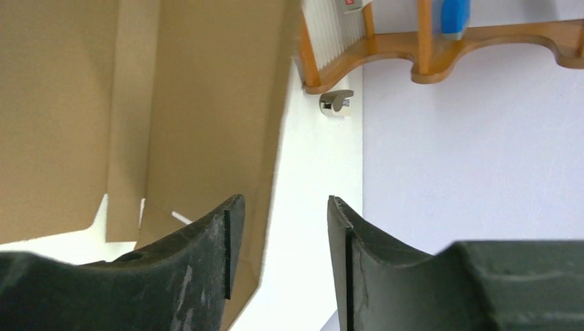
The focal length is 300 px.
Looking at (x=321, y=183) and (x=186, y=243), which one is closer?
(x=186, y=243)

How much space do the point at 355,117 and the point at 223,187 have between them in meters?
0.39

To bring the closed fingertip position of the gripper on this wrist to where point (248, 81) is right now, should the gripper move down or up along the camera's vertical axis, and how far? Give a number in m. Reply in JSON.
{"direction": "up", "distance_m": 0.069}

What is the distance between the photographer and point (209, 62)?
204 mm

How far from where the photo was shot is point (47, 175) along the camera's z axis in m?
0.21

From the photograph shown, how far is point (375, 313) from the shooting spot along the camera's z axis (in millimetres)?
66

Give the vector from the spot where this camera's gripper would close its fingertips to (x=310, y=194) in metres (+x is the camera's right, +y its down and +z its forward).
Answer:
(0.027, 0.030, 0.333)

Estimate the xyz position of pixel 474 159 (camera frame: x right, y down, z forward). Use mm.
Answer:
(284, -7, 476)

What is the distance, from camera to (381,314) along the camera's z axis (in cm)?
6.4

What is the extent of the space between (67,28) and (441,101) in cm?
47.6

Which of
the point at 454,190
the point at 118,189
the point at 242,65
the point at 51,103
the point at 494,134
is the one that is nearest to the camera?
the point at 242,65

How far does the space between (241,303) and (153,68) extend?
207 mm

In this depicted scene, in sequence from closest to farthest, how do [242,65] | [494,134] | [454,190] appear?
[242,65] < [494,134] < [454,190]

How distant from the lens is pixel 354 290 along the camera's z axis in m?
0.09

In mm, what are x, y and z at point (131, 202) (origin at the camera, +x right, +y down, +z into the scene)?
(-148, 34, 265)

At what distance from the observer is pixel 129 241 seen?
27.1cm

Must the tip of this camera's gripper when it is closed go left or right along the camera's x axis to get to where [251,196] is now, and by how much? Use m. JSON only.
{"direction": "left", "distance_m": 0.022}

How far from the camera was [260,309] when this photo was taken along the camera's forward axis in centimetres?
43.9

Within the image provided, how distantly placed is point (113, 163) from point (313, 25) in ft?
0.94

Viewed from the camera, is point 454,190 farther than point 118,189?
Yes

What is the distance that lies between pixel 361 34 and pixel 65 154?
0.43 meters

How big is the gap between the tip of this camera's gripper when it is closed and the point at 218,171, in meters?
0.07

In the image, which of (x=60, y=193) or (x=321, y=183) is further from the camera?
(x=321, y=183)

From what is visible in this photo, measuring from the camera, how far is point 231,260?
0.13 metres

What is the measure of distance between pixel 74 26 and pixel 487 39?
431 mm

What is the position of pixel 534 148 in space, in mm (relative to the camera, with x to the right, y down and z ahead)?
(339, -22, 422)

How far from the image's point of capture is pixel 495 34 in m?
0.37
